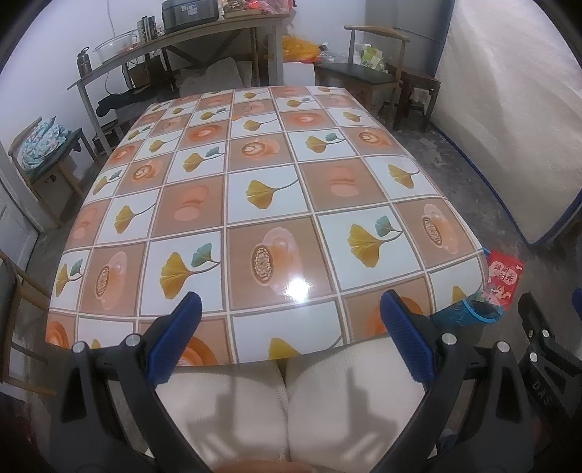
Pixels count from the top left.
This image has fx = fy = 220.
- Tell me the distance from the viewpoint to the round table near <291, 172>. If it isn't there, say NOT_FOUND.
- NOT_FOUND
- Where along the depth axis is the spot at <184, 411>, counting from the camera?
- 138 mm
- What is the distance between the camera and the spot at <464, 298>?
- 191 mm
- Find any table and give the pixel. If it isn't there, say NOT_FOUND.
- <262, 226>
